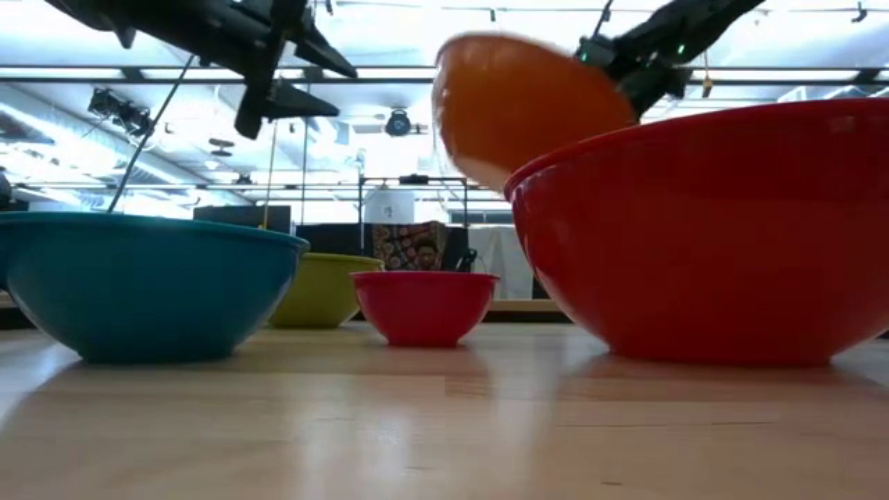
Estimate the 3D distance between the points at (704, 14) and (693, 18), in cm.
1.1
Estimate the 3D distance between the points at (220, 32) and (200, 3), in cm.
2.8
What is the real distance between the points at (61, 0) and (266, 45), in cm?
17.8
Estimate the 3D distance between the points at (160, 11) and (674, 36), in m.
0.54
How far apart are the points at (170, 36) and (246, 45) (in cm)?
6.7
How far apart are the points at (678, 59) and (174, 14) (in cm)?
56.3
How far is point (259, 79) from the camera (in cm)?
48.9
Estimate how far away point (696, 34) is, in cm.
53.3
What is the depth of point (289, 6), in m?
0.41
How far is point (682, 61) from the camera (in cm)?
57.6
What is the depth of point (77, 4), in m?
0.41
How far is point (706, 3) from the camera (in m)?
0.52
